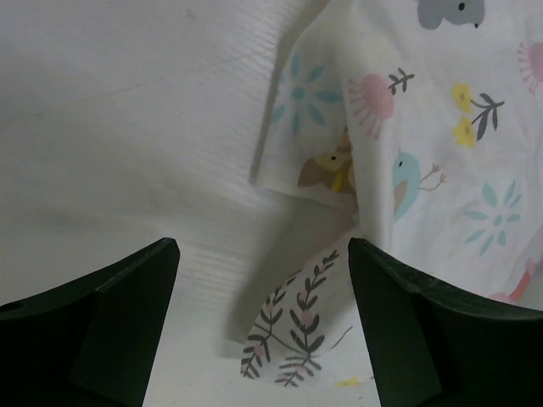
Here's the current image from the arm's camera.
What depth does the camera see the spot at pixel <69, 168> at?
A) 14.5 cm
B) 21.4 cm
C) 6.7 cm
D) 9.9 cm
A
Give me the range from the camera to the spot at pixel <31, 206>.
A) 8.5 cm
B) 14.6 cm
B
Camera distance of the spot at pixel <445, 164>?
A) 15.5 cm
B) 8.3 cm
A
